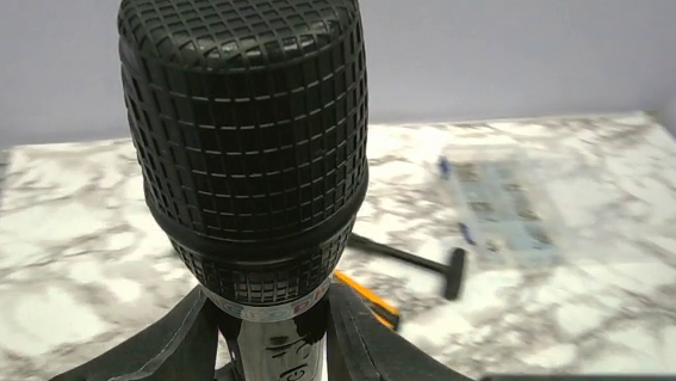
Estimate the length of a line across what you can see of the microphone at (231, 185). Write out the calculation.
True size ≈ 4.4 cm
Edge pixels: (145, 192), (367, 176)
Size in the image = √((367 − 145)² + (192 − 176)²) = 223 px
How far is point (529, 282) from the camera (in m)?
0.62
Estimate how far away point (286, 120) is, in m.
0.07
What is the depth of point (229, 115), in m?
0.07
